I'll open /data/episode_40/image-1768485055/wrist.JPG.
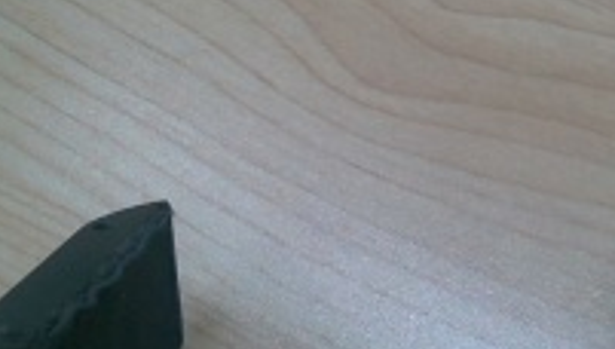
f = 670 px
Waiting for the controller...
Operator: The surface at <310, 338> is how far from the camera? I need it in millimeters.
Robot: The surface at <310, 338> is at a depth of 101mm.
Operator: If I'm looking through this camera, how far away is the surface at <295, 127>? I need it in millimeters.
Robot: The camera depth at the surface at <295, 127> is 122mm.
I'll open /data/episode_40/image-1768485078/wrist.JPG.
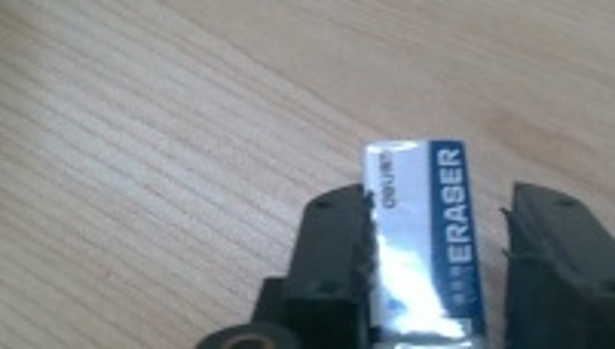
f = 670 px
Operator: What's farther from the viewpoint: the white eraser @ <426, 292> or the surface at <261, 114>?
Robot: For the white eraser @ <426, 292> versus the surface at <261, 114>, the deeper object is the surface at <261, 114>.
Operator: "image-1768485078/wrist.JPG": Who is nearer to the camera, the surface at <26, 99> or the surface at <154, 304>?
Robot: Looking at the surface at <26, 99> and the surface at <154, 304>, the camera sits closer to the surface at <154, 304>.
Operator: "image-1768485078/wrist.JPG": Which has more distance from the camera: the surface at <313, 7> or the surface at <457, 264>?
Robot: Given the surface at <457, 264> and the surface at <313, 7>, the farther one from the lens is the surface at <313, 7>.
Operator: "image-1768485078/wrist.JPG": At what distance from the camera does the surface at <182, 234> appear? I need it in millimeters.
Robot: Relative to the camera, the surface at <182, 234> sits at a depth of 121mm.
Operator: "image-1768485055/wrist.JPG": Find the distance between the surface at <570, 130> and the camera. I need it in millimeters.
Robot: The surface at <570, 130> sits 116mm from the camera.
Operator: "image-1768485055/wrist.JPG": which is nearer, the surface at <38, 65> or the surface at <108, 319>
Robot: Between the surface at <108, 319> and the surface at <38, 65>, the nearer to the camera turns out to be the surface at <108, 319>.
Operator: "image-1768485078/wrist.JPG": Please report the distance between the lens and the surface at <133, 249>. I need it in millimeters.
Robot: From the look of it, the surface at <133, 249> is 120mm from the camera.
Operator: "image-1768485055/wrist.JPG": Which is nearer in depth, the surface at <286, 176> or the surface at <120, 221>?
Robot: In the depth comparison of the surface at <286, 176> and the surface at <120, 221>, the closer one is the surface at <120, 221>.
